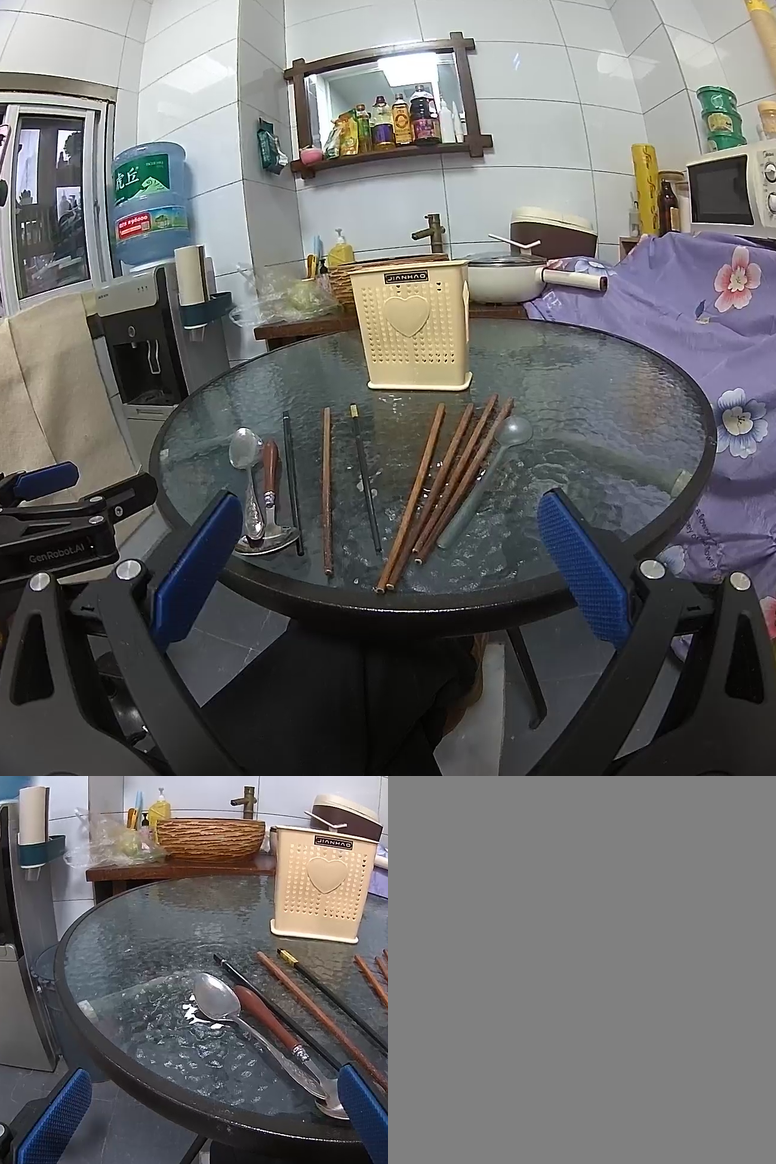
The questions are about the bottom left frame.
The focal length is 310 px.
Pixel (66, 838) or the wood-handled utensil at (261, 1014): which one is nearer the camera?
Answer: the wood-handled utensil at (261, 1014)
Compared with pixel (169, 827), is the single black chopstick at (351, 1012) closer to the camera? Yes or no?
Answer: yes
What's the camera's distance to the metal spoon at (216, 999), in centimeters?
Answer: around 26.6 cm
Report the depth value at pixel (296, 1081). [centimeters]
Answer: around 19.5 cm
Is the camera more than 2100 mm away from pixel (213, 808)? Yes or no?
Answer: no
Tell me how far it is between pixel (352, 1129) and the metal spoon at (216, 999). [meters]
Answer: around 0.155 m
